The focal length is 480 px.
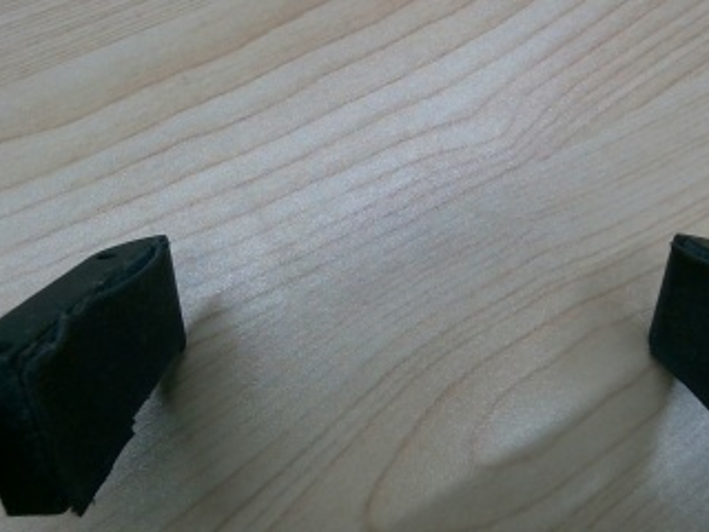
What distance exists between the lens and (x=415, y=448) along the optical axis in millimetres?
86

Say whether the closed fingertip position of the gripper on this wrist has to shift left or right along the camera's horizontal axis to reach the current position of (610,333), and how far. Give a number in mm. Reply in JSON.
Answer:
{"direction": "right", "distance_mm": 34}

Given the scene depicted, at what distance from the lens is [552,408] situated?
88 mm

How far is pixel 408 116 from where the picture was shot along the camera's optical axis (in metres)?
0.11

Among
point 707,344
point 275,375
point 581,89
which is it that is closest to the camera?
point 707,344

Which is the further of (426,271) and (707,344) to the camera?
(426,271)

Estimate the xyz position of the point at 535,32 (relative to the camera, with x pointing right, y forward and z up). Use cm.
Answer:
(4.7, 12.2, 6.1)

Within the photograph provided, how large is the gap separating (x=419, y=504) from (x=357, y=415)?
1.9cm

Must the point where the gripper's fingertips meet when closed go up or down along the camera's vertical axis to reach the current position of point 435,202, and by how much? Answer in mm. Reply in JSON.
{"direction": "up", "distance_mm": 20}

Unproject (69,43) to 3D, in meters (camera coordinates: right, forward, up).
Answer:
(-0.072, 0.125, 0.057)

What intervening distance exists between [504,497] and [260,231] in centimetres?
7.0

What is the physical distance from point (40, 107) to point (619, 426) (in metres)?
0.14

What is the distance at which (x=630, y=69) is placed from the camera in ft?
0.38

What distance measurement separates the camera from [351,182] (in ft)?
0.35

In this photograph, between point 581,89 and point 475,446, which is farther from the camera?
point 581,89

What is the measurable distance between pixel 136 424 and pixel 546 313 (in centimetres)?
8.1

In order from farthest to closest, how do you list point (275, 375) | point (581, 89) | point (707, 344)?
point (581, 89) → point (275, 375) → point (707, 344)

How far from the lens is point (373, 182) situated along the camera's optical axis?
0.11m

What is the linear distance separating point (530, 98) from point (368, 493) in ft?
0.31

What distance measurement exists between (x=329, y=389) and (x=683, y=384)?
0.07 meters

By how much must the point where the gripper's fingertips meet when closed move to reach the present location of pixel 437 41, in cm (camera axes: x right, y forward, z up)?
(0.4, 1.0, 6.4)

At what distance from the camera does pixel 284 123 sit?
114 mm

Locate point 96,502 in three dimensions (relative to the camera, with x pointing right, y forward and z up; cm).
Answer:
(-4.5, 8.6, -4.1)

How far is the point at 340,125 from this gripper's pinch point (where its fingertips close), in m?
0.04

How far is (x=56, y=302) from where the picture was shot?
66 mm

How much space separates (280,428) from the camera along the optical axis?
89mm

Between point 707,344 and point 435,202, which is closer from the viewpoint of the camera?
point 707,344
